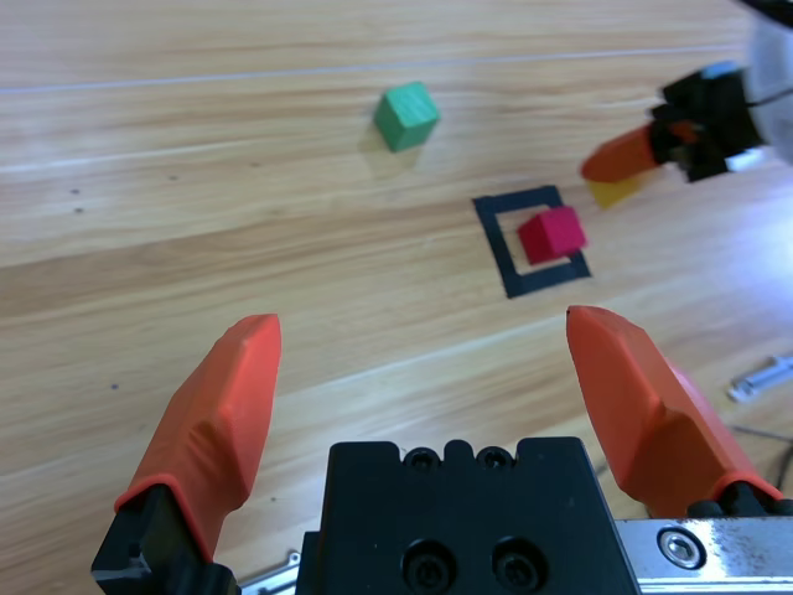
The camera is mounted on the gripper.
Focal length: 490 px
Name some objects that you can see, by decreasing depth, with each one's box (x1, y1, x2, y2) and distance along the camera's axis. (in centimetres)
red cube: [518, 207, 586, 265]; 43.3 cm
green cube: [374, 82, 440, 152]; 42.2 cm

